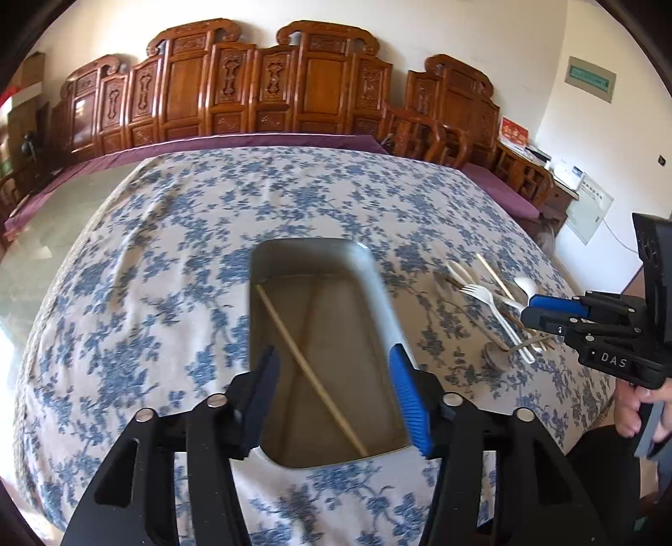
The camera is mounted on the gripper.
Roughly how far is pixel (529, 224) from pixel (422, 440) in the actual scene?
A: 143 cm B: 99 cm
A
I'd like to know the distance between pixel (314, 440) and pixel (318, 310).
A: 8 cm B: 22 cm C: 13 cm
C
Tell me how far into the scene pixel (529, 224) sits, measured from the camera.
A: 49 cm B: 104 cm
B
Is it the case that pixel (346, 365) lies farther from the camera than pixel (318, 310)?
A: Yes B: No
B
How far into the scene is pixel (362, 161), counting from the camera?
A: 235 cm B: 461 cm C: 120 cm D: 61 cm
D
